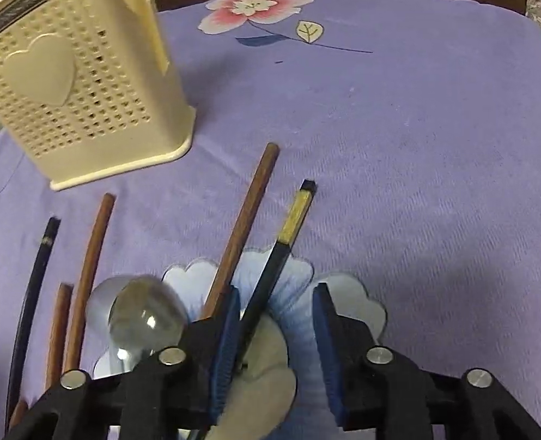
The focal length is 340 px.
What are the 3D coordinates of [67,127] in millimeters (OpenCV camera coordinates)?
(-140, -62, 193)

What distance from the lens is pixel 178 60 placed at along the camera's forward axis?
325 mm

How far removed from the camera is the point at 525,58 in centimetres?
20.6

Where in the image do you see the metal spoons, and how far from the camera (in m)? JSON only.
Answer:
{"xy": [145, 320], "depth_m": 0.131}

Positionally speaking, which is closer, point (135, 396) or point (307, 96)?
point (135, 396)

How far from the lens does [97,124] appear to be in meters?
0.197

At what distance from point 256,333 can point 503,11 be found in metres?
0.419

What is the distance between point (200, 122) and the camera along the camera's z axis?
0.802 feet

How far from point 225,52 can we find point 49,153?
0.200 m

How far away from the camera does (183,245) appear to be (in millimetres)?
179

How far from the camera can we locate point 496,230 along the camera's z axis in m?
0.139

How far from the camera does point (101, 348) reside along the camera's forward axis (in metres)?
0.150

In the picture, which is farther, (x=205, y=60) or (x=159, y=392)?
(x=205, y=60)

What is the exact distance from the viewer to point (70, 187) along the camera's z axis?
9.25 inches

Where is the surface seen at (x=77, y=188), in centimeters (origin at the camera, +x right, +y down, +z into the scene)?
(-15.2, -2.4, 23.2)

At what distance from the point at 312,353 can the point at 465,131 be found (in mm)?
161

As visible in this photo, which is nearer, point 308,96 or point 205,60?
point 308,96

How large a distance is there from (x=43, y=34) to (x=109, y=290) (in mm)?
151
